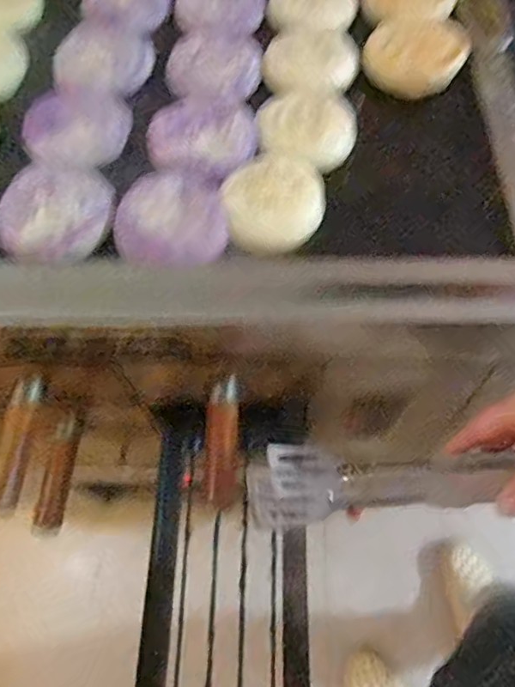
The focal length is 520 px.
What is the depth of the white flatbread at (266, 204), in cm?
48.0
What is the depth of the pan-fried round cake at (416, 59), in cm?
57.3
